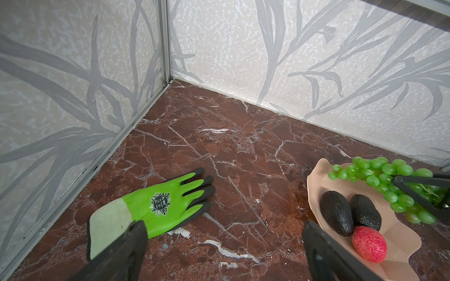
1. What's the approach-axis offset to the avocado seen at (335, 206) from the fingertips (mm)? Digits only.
197
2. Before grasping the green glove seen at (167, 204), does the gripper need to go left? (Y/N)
Y
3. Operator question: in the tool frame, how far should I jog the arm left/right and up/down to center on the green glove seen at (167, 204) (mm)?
left by 113 and down by 169
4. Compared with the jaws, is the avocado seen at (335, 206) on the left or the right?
right
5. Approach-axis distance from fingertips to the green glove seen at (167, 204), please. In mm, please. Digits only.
175
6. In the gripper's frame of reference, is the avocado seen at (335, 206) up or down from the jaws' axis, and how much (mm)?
down by 205
